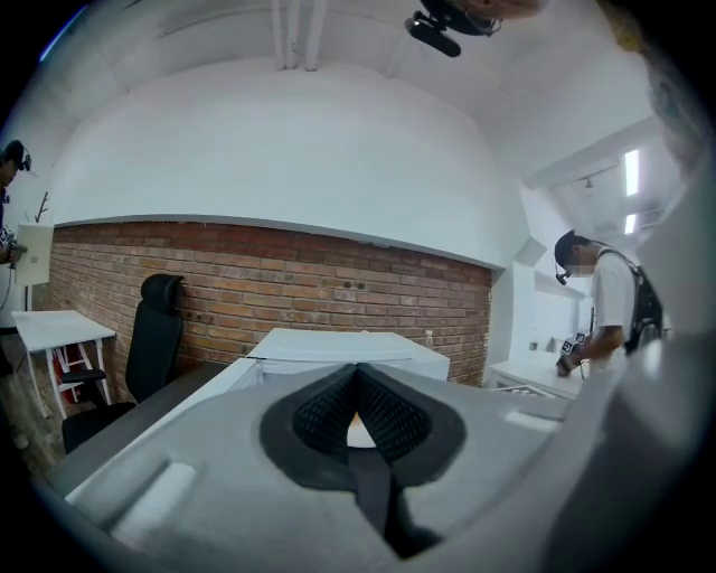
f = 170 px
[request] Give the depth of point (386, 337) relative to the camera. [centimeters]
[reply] 54.8
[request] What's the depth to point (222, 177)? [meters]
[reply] 0.581
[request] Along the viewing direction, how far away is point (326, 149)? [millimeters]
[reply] 716
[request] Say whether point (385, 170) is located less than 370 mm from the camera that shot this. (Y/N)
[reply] N
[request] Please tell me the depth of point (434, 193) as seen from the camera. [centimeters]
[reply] 87.0
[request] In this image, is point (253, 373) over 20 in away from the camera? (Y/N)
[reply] N
